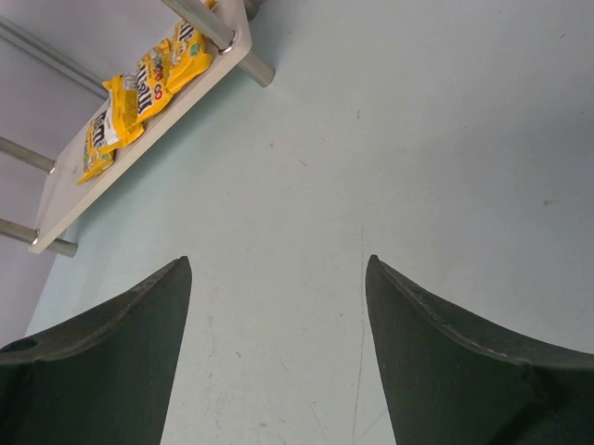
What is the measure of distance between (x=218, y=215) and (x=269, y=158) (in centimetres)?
8.5

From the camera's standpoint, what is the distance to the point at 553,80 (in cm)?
25.8

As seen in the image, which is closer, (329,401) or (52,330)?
(52,330)

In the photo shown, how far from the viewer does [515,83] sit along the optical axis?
0.898 ft

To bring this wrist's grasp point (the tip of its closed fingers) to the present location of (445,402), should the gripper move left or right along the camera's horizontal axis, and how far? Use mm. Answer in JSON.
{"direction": "right", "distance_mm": 37}

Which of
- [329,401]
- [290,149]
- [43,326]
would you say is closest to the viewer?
[329,401]

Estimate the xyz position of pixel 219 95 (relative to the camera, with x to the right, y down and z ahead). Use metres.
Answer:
(-0.107, -0.175, 0.543)

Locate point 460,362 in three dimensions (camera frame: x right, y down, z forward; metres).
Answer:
(0.030, 0.026, 0.073)

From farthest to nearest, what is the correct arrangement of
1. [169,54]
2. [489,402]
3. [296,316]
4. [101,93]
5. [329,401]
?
[101,93] → [169,54] → [296,316] → [329,401] → [489,402]

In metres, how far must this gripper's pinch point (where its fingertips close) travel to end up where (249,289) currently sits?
0.22

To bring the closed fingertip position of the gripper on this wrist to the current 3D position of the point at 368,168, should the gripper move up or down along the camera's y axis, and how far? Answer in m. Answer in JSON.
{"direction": "up", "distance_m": 0.061}

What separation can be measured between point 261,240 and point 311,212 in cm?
6.0

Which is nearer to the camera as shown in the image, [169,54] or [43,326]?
[169,54]

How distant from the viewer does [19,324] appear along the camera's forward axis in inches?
29.12

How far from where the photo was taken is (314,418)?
0.905 feet

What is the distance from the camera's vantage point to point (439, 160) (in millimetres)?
289

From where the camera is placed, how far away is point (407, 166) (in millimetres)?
305

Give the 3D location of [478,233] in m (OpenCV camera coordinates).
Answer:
(0.113, 0.007, 0.253)

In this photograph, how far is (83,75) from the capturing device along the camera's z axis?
2.708 ft

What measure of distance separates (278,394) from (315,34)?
1.226 feet

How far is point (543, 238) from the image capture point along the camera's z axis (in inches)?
8.99

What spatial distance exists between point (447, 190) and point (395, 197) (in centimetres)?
3.8

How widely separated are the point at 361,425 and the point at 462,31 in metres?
0.30

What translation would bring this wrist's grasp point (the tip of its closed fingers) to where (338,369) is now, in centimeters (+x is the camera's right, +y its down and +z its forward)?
(3.6, 8.5, 12.9)

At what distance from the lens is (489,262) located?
24.2cm

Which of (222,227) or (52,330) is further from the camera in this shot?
(222,227)

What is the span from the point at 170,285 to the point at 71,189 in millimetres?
578
